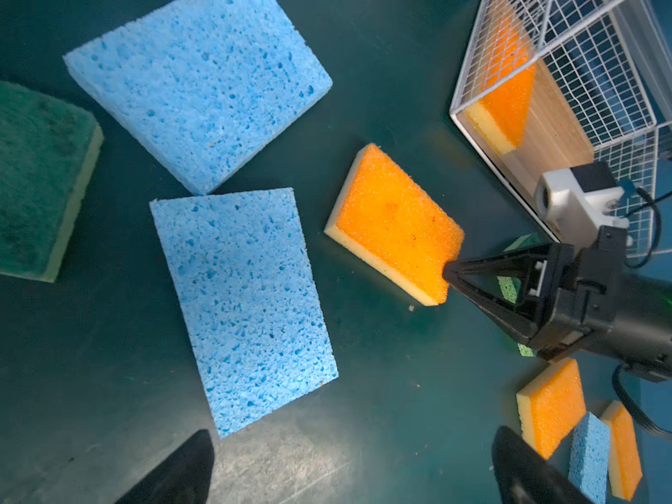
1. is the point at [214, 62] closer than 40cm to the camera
yes
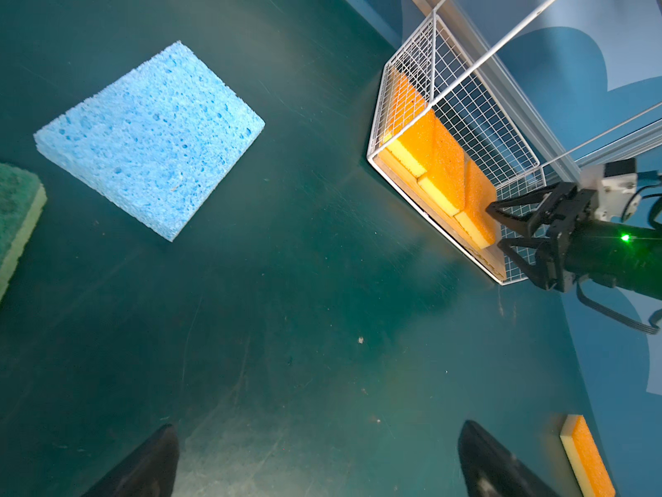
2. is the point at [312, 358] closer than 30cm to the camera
yes
